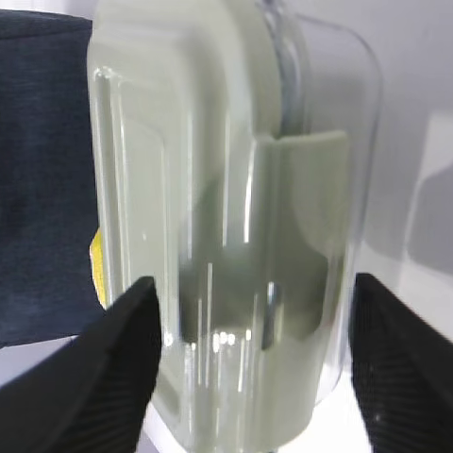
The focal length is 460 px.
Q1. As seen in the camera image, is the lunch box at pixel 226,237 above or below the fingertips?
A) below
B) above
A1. B) above

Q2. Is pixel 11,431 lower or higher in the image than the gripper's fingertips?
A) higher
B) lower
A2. B) lower

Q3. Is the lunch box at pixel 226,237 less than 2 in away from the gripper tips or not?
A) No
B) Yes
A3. B) Yes

